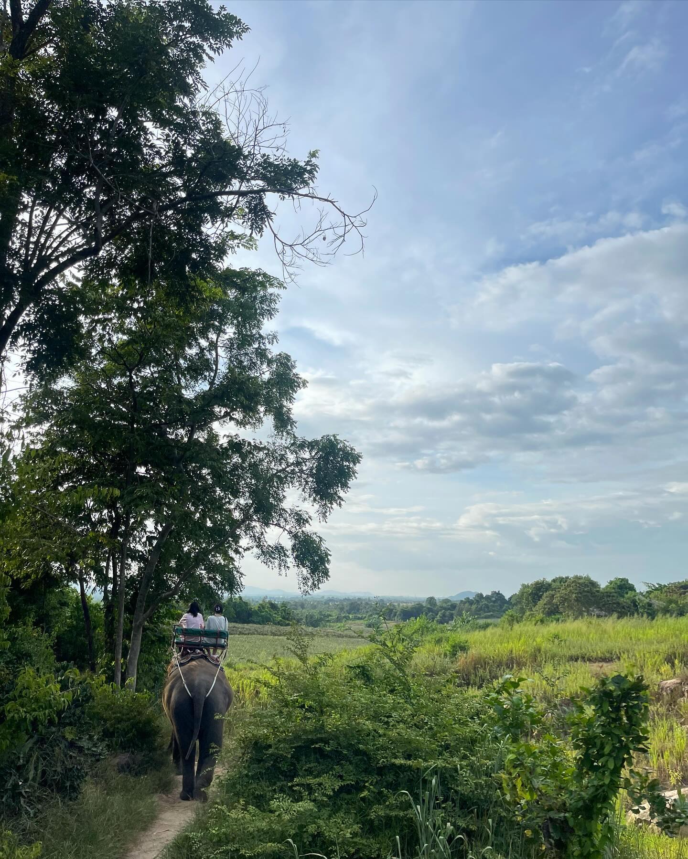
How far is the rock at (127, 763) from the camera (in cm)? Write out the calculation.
Opposite edges: (112, 760), (138, 760)
True span ≈ 35.0 cm
Apparent span = 138 − 112 = 26 px
Focal length ≈ 660 px
Depth = focal length × true span ÷ apparent span = 660 × 35.0 ÷ 26 = 888.5 cm
